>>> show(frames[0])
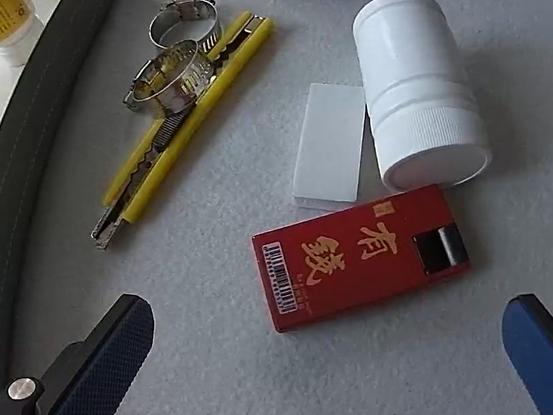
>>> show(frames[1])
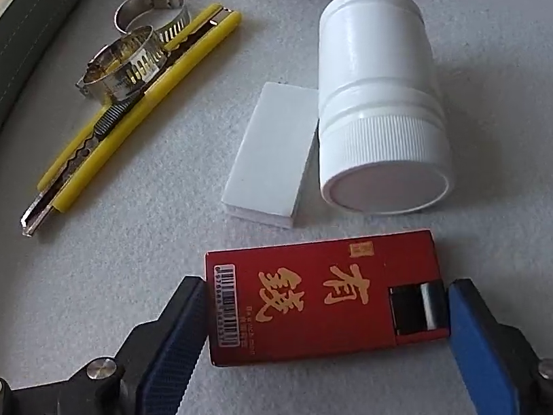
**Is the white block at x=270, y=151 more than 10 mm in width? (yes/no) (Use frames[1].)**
yes

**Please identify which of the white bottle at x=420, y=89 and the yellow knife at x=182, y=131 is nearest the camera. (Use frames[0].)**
The white bottle is closer to the camera.

